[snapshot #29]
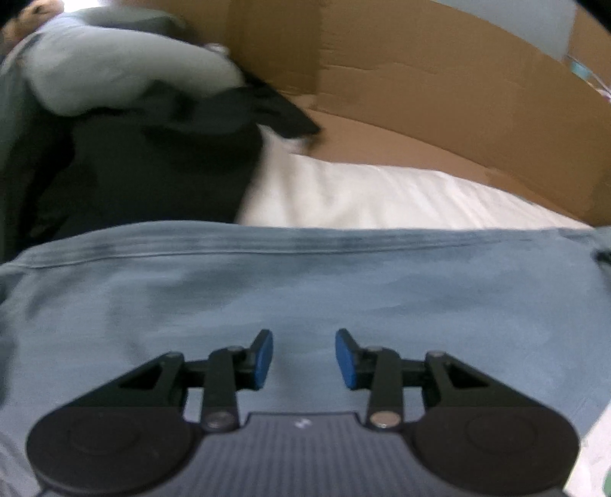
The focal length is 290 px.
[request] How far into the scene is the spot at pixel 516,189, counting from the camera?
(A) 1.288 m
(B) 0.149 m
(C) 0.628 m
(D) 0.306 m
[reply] (D) 0.306 m
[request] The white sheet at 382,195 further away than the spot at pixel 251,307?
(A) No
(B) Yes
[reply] (B) Yes
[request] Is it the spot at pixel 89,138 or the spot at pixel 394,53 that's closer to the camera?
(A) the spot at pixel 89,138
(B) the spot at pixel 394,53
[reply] (A) the spot at pixel 89,138
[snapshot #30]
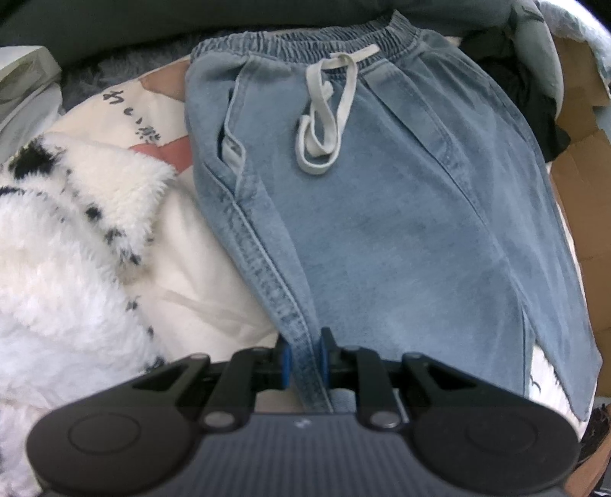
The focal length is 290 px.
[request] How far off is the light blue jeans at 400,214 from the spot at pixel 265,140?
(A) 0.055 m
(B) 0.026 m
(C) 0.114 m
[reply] (C) 0.114 m
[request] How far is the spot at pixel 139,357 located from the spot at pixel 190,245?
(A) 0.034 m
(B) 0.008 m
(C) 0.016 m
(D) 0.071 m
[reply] (D) 0.071 m
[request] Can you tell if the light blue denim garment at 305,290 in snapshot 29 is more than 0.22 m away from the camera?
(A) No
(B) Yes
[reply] (A) No
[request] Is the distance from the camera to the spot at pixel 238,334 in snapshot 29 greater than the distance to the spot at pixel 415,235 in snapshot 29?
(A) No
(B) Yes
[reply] (A) No
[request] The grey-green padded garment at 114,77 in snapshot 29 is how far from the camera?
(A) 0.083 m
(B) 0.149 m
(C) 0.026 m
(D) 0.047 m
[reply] (B) 0.149 m
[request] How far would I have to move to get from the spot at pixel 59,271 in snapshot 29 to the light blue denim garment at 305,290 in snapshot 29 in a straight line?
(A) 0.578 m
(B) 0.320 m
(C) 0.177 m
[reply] (C) 0.177 m
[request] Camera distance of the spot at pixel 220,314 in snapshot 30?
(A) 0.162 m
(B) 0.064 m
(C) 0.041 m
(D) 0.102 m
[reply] (A) 0.162 m
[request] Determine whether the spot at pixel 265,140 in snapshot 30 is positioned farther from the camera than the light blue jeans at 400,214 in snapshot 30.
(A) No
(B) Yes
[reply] (A) No
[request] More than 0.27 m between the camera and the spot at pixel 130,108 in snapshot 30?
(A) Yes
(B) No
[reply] (B) No
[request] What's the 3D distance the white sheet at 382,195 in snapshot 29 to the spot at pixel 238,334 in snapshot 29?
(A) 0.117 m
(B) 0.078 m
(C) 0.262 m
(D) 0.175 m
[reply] (D) 0.175 m
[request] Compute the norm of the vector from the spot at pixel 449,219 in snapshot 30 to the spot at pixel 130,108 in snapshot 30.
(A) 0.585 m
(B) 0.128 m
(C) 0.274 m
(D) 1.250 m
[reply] (C) 0.274 m
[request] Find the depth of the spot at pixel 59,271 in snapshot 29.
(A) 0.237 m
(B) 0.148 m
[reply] (B) 0.148 m
